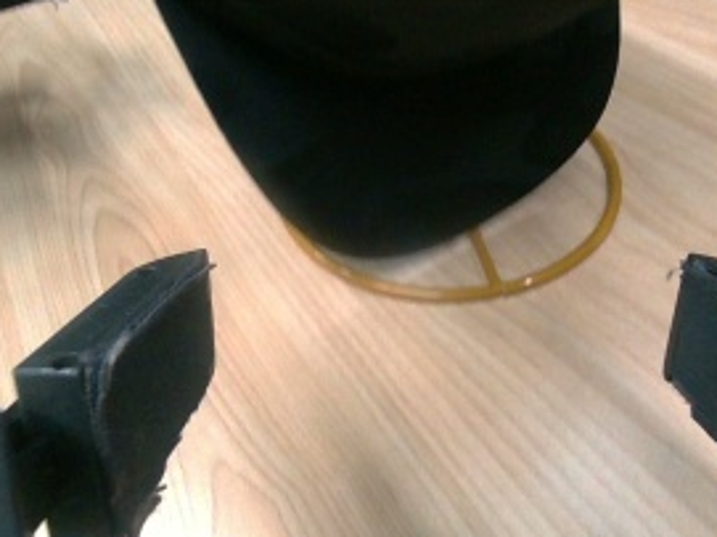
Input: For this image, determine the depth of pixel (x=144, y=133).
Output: about 31.8 centimetres
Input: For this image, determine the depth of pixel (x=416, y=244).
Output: about 22.6 centimetres
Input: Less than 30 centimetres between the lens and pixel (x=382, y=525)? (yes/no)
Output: yes
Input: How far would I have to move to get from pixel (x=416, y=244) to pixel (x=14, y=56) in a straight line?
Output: about 33.2 centimetres
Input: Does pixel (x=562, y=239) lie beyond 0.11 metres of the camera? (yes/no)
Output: yes
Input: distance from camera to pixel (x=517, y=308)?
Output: about 21.8 centimetres
